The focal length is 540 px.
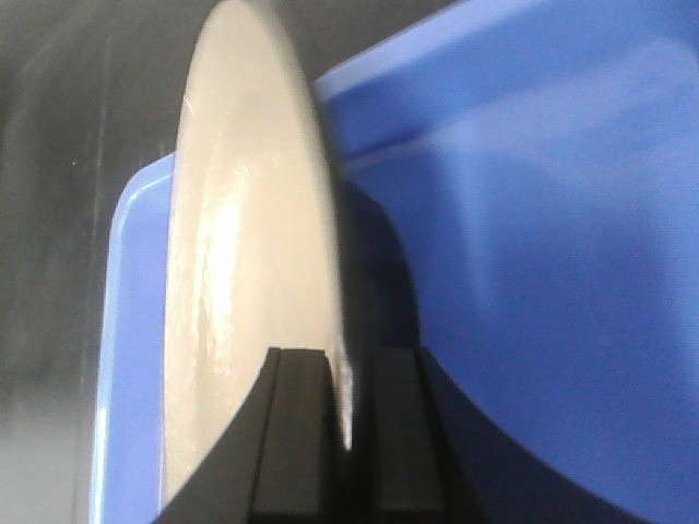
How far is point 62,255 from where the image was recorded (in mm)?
486

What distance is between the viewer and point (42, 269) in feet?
1.67

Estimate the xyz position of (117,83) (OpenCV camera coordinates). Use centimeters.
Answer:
(-20.3, -14.4, 48.2)

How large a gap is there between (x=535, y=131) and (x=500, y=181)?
23 mm

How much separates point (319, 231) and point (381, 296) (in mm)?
48

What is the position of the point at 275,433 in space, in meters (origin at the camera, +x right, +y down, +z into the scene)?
(-0.011, 0.029, 0.084)

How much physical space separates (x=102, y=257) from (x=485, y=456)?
1.383 feet

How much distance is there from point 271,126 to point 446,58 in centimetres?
7.0

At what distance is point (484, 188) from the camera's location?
220mm

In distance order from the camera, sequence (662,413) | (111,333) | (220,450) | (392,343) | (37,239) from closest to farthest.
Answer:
(220,450), (662,413), (392,343), (111,333), (37,239)

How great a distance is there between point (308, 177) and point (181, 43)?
0.31 meters

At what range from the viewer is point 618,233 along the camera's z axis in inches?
7.24

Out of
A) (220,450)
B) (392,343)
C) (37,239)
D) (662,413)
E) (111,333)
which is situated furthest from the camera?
(37,239)

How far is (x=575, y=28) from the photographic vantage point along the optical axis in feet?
0.58

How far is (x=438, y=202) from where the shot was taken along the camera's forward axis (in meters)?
0.23

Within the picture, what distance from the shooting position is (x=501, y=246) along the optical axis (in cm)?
21.1

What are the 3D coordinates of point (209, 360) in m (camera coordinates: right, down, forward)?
(-0.057, 0.048, 0.226)

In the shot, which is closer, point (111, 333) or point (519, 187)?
point (519, 187)

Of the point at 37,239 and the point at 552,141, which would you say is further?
the point at 37,239

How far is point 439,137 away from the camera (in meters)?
0.23

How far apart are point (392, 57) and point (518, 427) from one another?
5.60 inches

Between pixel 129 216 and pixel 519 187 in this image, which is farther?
pixel 129 216

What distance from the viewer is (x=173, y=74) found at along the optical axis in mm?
419
